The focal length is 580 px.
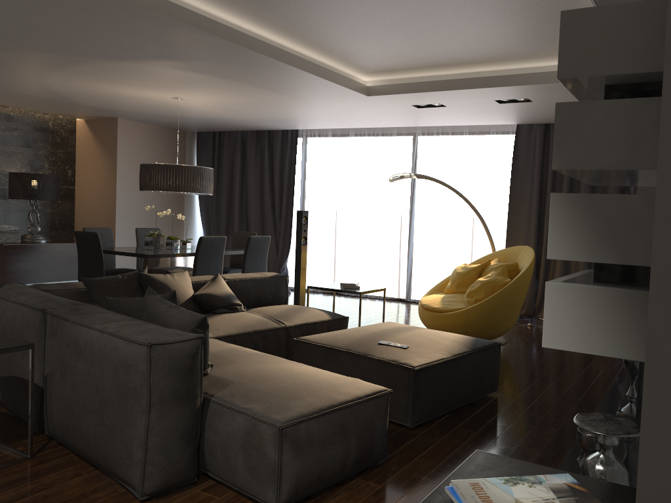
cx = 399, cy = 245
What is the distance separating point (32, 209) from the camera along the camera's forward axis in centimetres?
794

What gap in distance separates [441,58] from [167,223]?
233 inches

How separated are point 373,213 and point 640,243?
7643mm

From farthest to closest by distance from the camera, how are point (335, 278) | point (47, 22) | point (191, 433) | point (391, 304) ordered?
point (335, 278) > point (391, 304) > point (47, 22) > point (191, 433)

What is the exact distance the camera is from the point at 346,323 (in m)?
4.85

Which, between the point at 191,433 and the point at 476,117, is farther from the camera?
the point at 476,117

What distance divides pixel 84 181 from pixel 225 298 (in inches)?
219

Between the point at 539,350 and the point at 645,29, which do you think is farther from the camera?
the point at 539,350

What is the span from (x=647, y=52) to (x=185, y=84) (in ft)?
18.4

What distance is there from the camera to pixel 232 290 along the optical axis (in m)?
4.87

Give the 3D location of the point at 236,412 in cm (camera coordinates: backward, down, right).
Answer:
(-250, 72, -71)

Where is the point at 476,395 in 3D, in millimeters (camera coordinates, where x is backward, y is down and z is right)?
(-3898, 1016, 525)

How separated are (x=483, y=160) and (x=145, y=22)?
5.03m

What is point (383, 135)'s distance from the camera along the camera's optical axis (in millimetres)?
8644

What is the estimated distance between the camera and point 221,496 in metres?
2.49

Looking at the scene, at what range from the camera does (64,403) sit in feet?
8.98

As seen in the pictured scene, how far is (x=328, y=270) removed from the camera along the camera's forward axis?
356 inches

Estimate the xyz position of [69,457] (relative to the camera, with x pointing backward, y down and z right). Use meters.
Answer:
(-2.81, 1.03, -1.61)

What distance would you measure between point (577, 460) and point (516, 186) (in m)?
5.65

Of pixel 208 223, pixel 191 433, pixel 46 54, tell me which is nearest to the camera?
pixel 191 433

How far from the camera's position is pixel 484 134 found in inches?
316

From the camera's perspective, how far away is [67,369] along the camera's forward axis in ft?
8.99

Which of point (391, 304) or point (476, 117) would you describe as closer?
point (476, 117)
